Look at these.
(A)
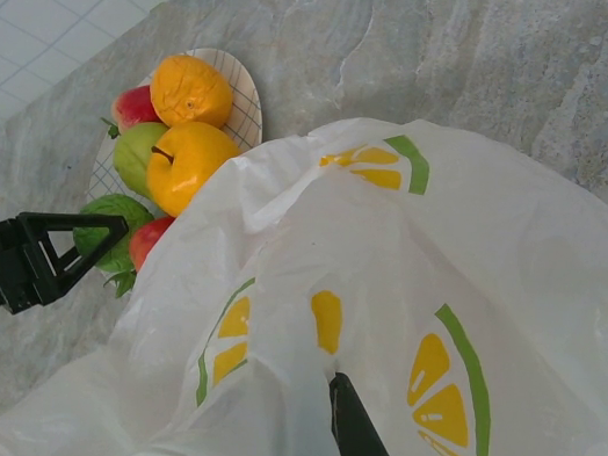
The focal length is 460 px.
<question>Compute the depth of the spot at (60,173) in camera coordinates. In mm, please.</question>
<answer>601 mm.</answer>
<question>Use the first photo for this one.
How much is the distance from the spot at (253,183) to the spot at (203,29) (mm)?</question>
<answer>313 mm.</answer>
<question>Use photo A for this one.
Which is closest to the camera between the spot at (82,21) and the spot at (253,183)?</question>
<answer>The spot at (253,183).</answer>
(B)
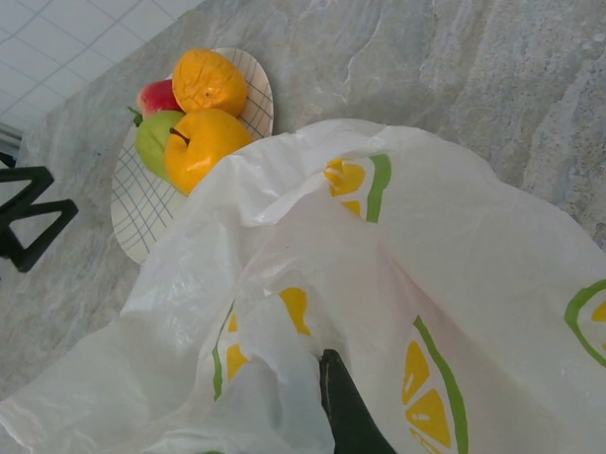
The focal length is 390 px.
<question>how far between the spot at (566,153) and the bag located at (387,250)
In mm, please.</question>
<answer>138 mm.</answer>
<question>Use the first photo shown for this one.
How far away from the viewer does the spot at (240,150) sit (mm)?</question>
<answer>403 mm.</answer>
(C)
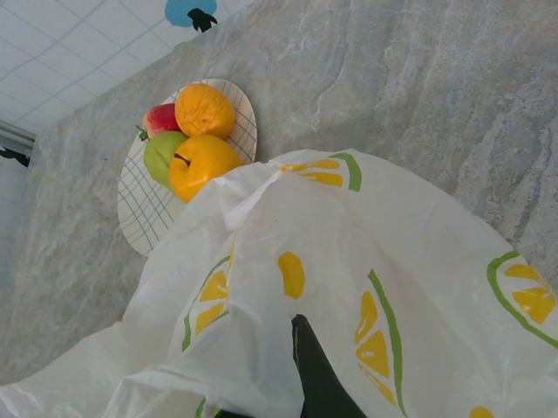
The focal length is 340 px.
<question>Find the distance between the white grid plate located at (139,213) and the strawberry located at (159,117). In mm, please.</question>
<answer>139 mm.</answer>
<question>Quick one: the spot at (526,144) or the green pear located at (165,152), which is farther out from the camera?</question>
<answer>The green pear located at (165,152).</answer>
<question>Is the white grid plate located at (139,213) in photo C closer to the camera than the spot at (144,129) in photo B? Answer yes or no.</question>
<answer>No.</answer>
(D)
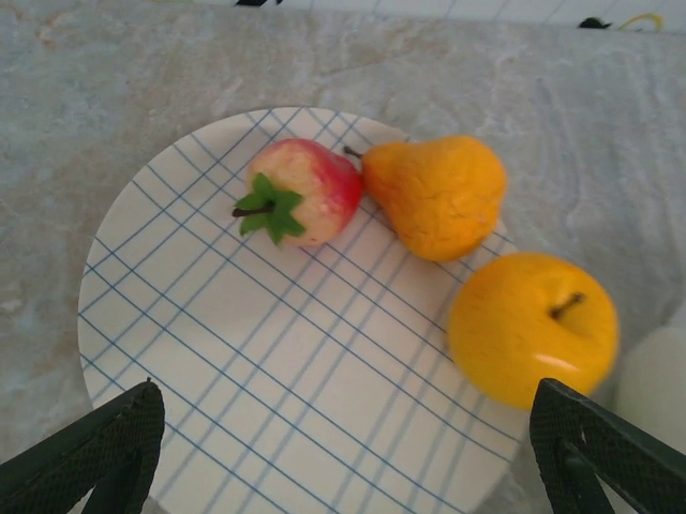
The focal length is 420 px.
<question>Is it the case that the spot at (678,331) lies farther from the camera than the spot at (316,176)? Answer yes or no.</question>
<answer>Yes.</answer>
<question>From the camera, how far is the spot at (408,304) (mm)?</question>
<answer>249 mm.</answer>
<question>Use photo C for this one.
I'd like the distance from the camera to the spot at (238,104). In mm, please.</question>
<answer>430 mm.</answer>
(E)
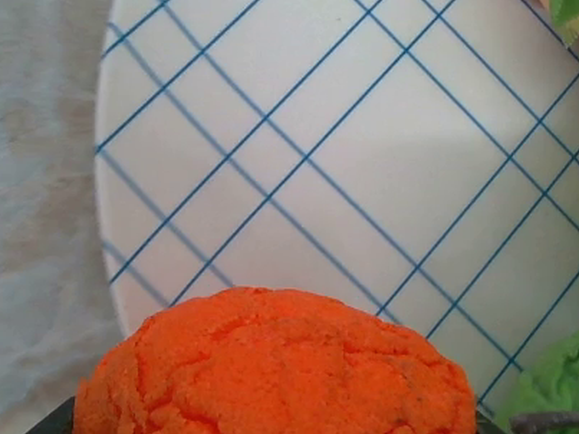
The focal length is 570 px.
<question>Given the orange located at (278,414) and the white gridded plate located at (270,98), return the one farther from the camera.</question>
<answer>The white gridded plate.</answer>
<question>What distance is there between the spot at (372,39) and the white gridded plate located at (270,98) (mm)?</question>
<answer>29 mm.</answer>
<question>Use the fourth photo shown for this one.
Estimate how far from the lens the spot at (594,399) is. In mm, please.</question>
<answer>265 mm.</answer>
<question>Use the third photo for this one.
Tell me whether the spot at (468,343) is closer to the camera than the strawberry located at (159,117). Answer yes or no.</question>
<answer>Yes.</answer>
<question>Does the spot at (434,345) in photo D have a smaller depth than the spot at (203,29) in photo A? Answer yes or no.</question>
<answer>Yes.</answer>
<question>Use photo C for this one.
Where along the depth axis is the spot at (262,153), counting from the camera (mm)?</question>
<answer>397 mm.</answer>
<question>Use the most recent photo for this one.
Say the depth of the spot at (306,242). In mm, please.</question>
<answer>124 mm.</answer>
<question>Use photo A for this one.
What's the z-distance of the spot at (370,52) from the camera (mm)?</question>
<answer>356 mm.</answer>
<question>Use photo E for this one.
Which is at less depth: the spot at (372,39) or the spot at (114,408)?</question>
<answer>The spot at (114,408).</answer>
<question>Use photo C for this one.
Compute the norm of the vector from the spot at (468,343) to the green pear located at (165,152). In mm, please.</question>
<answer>344 mm.</answer>
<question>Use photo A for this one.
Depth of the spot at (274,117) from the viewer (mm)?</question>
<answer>400 mm.</answer>
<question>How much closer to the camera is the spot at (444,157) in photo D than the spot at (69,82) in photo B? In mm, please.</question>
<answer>462 mm.</answer>
